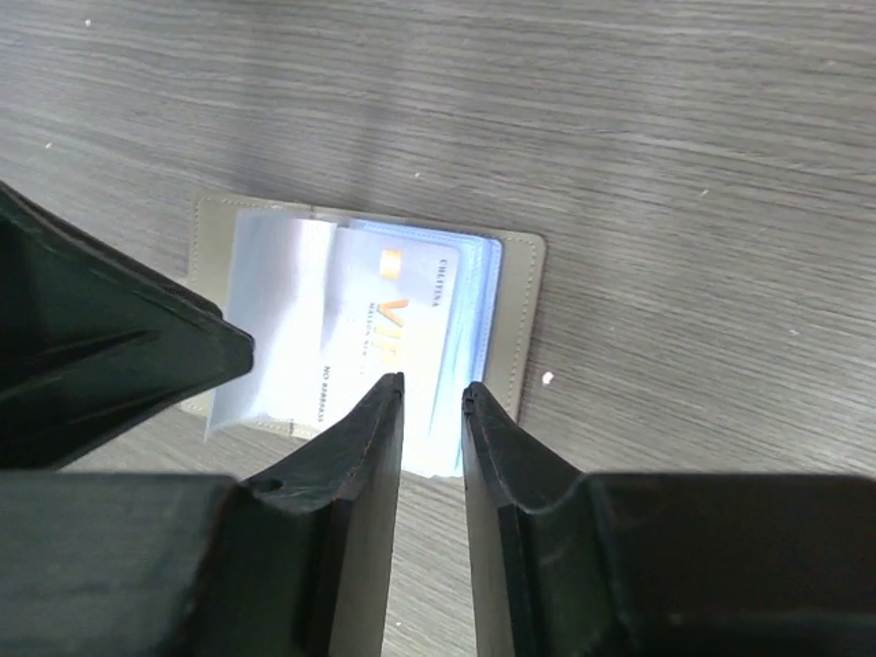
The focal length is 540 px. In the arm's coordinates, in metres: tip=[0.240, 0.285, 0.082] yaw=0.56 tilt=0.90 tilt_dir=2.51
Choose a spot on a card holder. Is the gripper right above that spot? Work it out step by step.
Card holder: at (216, 208)
Going straight down, the gripper lands at: (502, 366)
Error right in the image ~ -0.146 m
Error up in the image ~ 0.069 m
Image right, in the arm's axes = (cos(yaw), sin(yaw)) = (cos(0.56), sin(0.56)) = (0.847, 0.531)
Image up, in the arm's axes = (-sin(yaw), cos(yaw)) = (-0.531, 0.847)
Move = error right * image right + error up * image up = -0.146 * (0.847, 0.531) + 0.069 * (-0.531, 0.847) = (-0.160, -0.019) m
Goal = tip + move = (0.240, 0.285) + (-0.160, -0.019) = (0.080, 0.266) m
Distance to move = sqrt((-0.160)**2 + (-0.019)**2) = 0.161 m
Lined up (within 0.02 m)? 0.161 >= 0.02, so no
